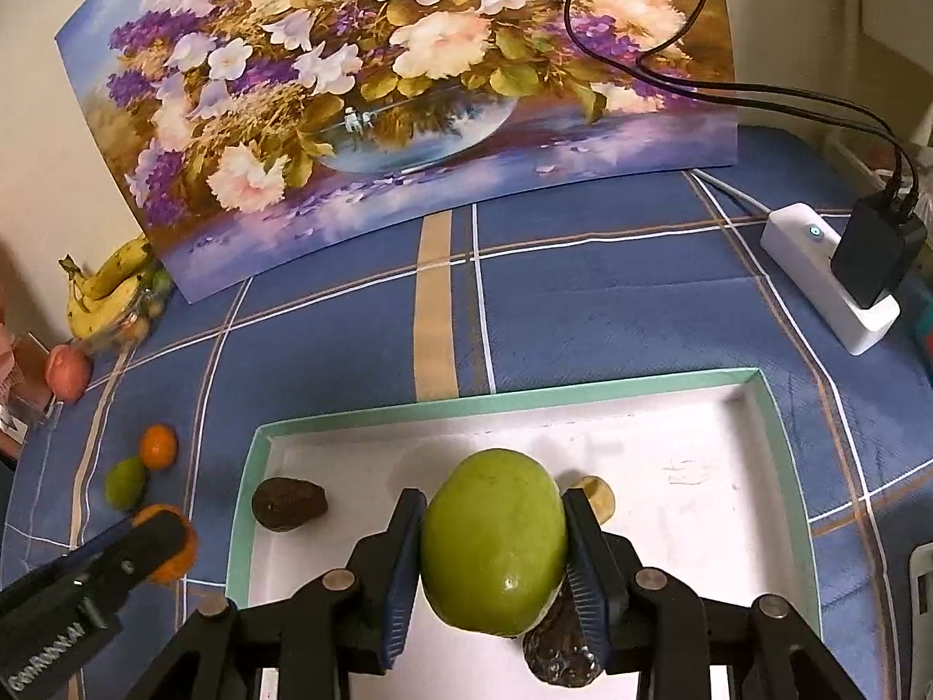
Comparing the green fruit at pixel (496, 529) with the white power strip at pixel (799, 239), the nearer to the camera is the green fruit.
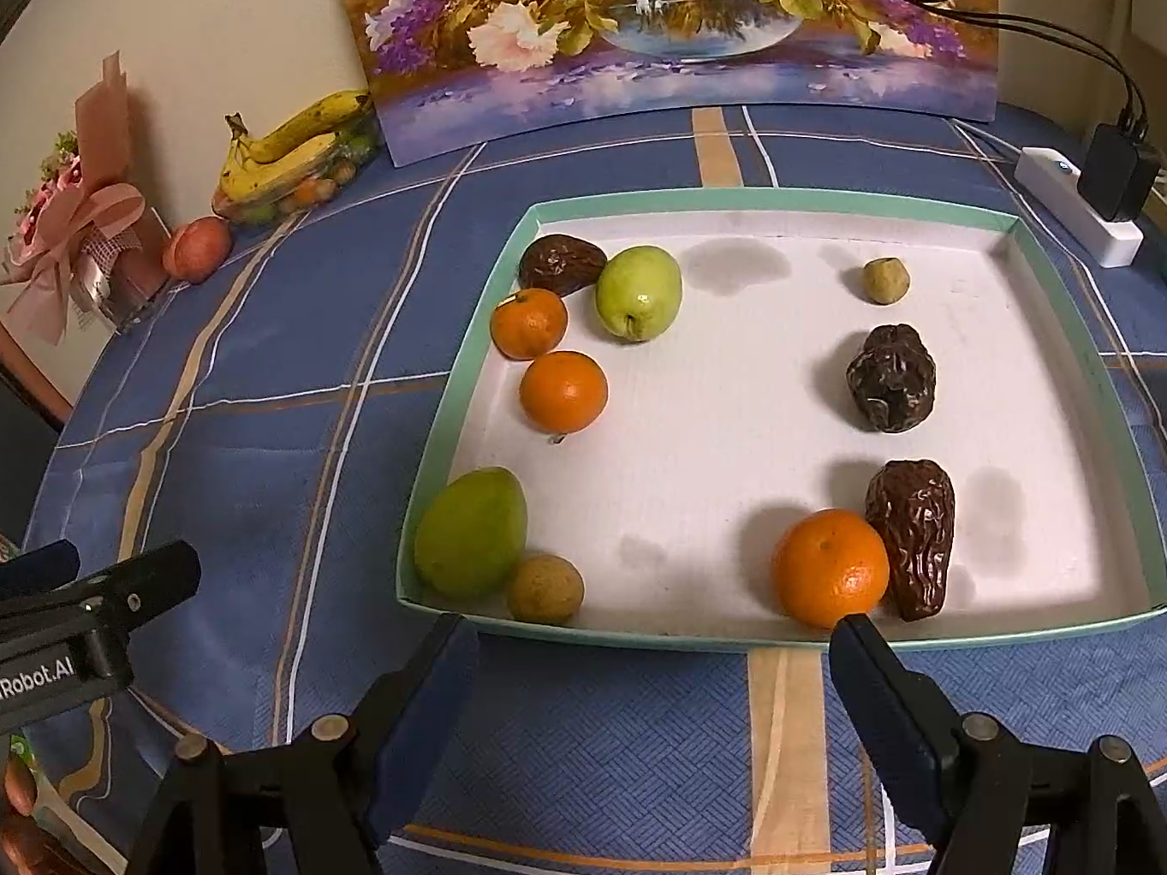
Comparing the green mango with the flower painting, the nearer to the camera is the green mango.
